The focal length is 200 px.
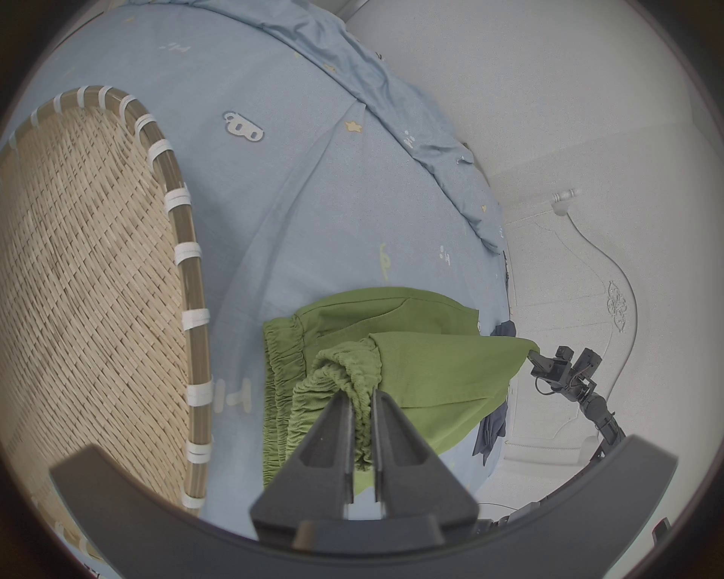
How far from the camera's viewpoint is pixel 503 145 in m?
1.024

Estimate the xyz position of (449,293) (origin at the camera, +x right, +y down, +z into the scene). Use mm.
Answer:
(182, 6, 381)

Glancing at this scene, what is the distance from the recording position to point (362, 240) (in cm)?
23.9

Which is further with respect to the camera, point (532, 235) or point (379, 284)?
point (532, 235)

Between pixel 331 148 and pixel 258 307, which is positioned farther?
pixel 331 148

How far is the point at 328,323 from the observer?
175mm

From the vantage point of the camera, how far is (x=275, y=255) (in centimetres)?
16.2

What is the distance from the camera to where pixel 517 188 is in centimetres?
108.0

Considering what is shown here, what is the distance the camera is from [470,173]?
1.780 feet

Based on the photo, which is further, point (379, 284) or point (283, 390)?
point (379, 284)

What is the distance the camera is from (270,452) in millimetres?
119

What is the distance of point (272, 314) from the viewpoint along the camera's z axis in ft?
0.499

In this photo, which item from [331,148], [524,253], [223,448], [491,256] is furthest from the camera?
[524,253]

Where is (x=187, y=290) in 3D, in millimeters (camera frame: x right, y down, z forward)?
(-67, 0, 61)

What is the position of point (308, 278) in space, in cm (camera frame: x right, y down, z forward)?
(-4.9, -1.1, 18.1)

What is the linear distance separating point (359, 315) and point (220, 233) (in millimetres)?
146

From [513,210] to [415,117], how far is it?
105.5 centimetres

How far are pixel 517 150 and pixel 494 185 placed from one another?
33.5cm

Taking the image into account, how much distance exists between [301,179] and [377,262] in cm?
13.4

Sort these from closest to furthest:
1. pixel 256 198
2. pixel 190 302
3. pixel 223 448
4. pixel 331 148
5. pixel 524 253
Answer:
pixel 190 302 < pixel 223 448 < pixel 256 198 < pixel 331 148 < pixel 524 253

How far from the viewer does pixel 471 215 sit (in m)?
0.562

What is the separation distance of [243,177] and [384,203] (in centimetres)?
19.9

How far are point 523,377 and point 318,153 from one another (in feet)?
3.626
